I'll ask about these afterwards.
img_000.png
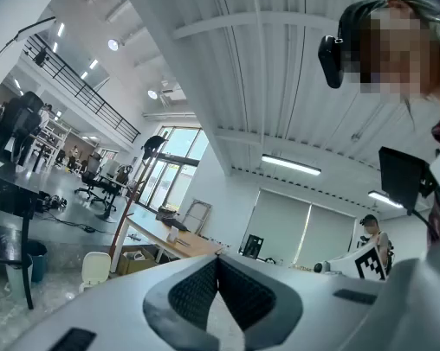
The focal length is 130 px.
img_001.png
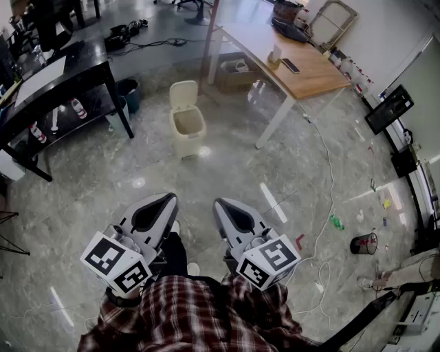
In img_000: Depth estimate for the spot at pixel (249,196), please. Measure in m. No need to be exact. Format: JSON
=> {"estimate_m": 4.1}
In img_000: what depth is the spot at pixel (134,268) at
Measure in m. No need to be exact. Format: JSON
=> {"estimate_m": 1.1}
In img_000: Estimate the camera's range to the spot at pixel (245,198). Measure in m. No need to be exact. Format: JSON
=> {"estimate_m": 4.1}
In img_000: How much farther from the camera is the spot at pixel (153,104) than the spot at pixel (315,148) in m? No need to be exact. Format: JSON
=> {"estimate_m": 4.3}
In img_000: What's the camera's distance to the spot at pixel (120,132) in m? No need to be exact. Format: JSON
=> {"estimate_m": 5.9}
